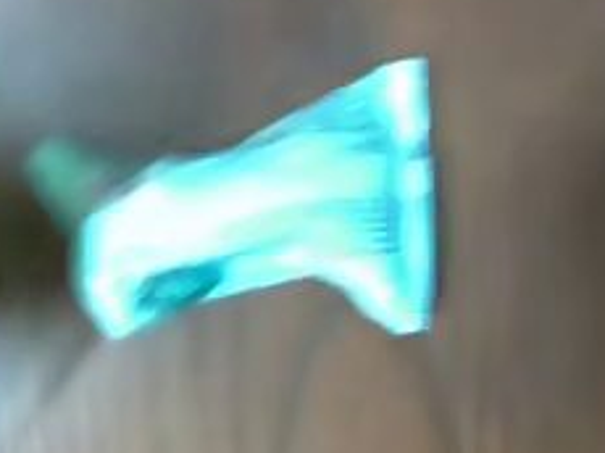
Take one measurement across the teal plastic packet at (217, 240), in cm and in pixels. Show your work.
Actual size ≈ 11.7 cm
Edge pixels: (75, 273), (432, 191)
Size in the image = √((432 − 75)² + (273 − 191)²) = 366 px
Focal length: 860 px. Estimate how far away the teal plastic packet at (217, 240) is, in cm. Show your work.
Distance = focal length × actual size ÷ size in the image = 860 × 11.7 ÷ 366 = 27.5 cm
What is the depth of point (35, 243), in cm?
29.6
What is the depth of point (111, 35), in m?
0.28
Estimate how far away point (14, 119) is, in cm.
28.7
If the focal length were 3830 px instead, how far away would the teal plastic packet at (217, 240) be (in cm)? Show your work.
Distance = focal length × actual size ÷ size in the image = 3830 × 11.7 ÷ 366 = 122.4 cm
